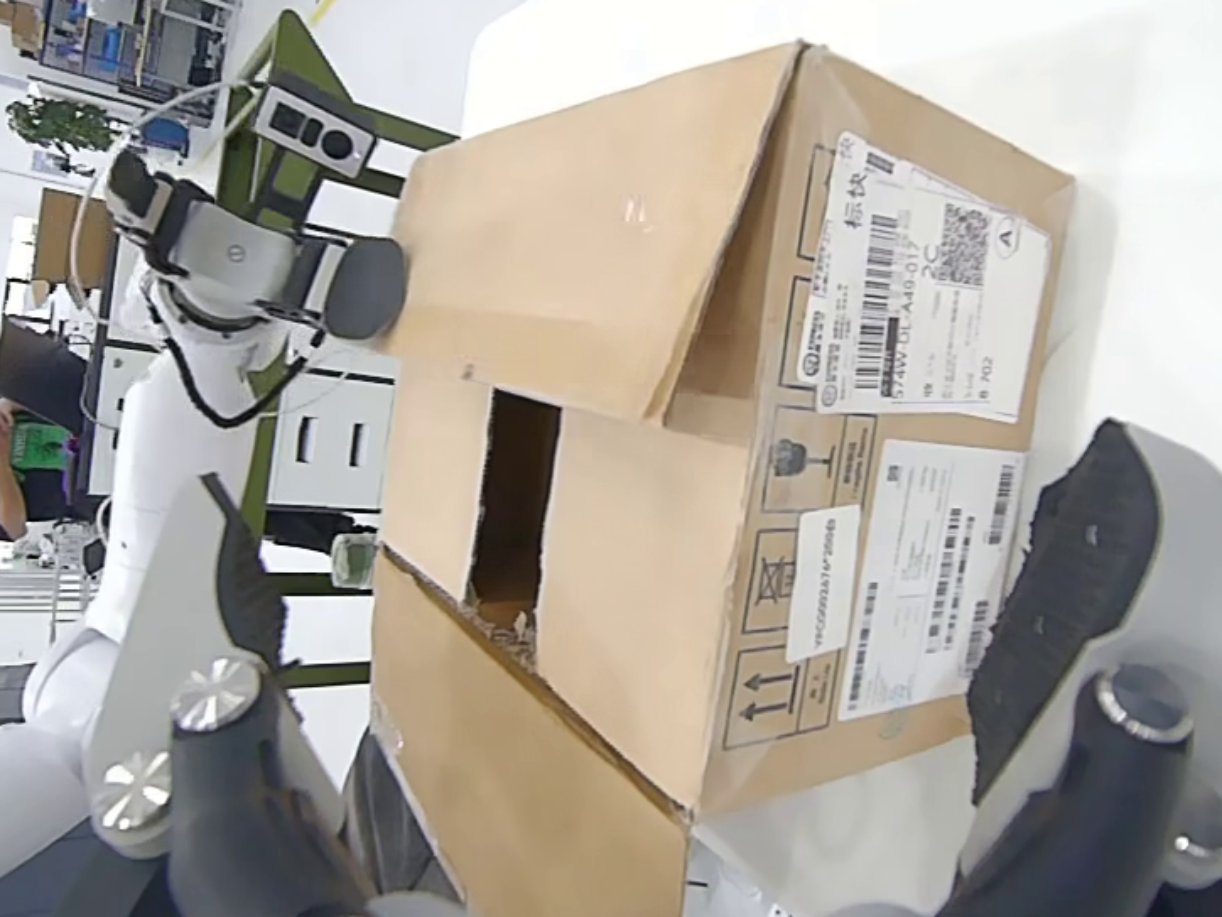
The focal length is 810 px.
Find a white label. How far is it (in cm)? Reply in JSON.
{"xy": [944, 504], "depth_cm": 29.2}
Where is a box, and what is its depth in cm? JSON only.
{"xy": [719, 336], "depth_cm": 24.2}
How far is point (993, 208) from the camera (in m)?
0.281
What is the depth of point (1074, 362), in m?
0.322
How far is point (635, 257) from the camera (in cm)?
26.7
